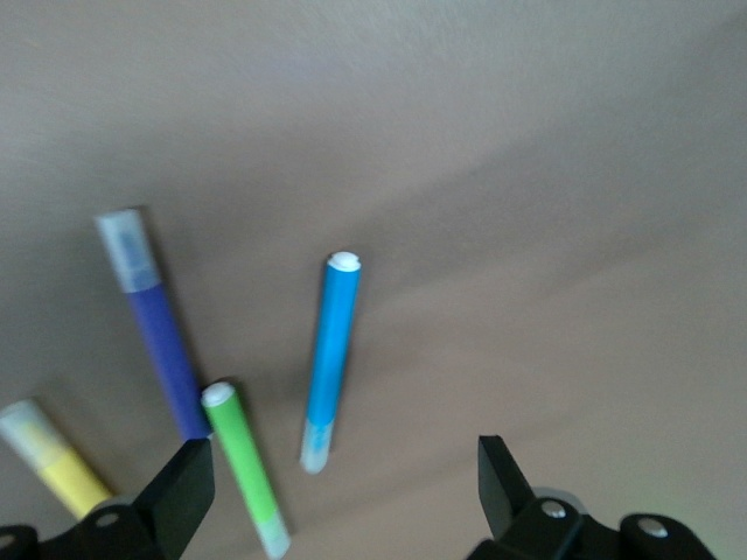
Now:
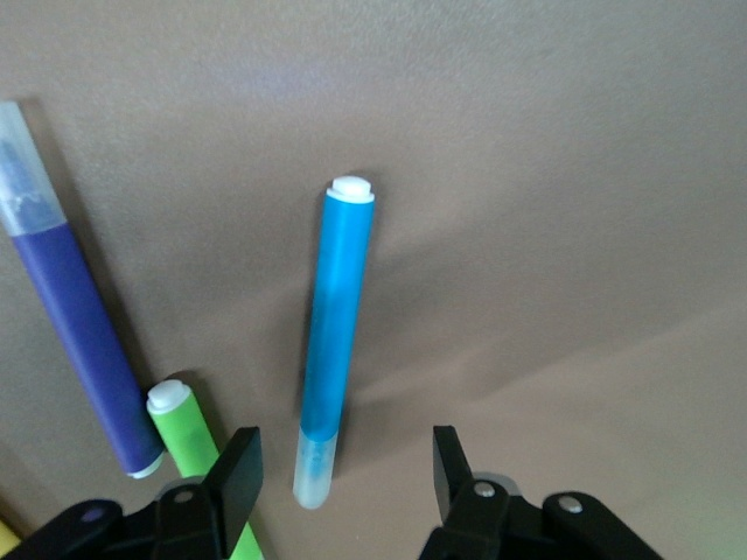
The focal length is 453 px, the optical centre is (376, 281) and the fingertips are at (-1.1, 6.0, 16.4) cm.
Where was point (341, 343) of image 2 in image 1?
[335, 364]
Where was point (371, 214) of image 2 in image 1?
[358, 276]
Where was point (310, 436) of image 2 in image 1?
[314, 423]
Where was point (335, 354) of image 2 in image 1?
[332, 371]
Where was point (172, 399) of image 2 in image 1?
[220, 396]
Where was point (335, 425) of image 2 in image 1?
[332, 415]
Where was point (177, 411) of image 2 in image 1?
[223, 404]
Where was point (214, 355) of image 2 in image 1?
[250, 364]
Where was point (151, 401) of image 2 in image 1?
[204, 398]
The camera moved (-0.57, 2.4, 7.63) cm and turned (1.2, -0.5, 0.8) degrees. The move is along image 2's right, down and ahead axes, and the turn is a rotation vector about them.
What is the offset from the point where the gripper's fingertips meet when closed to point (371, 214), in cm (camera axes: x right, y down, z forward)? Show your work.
In image 1: (358, 276)
Lens distortion: small
Corrected for the turn = (358, 276) rotated by (-1.2, 0.5, -0.8) degrees = (362, 286)
Disparity in y = 286 − 214 = 72 px
Pixels from centre = 286 − 281 = 5 px
Depth = (focal length × move down − pixels from centre × move ahead) / disparity = (453 × 2.4 − 5 × 7.63) / 72 = (1087.2 − 38.15) / 72 = 1049.05 / 72 = 14.6 cm
Right of the camera = (x − centre x) × depth / focal length = (371 − 376) × 14.6 / 453 = -0.2 cm
Down from the camera = (y − centre y) × depth / focal length = (214 − 281) × 14.6 / 453 = -2.2 cm
From the fingertips = (right, down, depth) − fingertips = (-0.2, -2.2, 14.6) − (-1.1, 6.0, 16.4) = (0.9, -8.2, -1.8) cm
Would the fingertips close on that exact spot? no
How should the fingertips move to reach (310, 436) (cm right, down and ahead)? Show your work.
In image 1: (314, 423)
Lens distortion: small
Corrected for the turn = (314, 423) rotated by (-1.2, 0.5, -0.8) degrees = (320, 434)
Disparity in x = 320 − 310 = 10 px
Pixels from centre = 320 − 376 = -56 px
Depth = (focal length × move right − pixels from centre × move ahead) / disparity = (453 × (-0.57) − (-56) × 7.63) / 10 = (-258.21 − (-427.28)) / 10 = 169.07 / 10 = 16.9 cm
Right of the camera = (x − centre x) × depth / focal length = (310 − 376) × 16.9 / 453 = -2.5 cm
Down from the camera = (y − centre y) × depth / focal length = (436 − 281) × 16.9 / 453 = 5.8 cm
From the fingertips = (right, down, depth) − fingertips = (-2.5, 5.8, 16.9) − (-1.1, 6.0, 16.4) = (-1.4, -0.2, 0.5) cm
Would the fingertips close on that exact spot? maybe
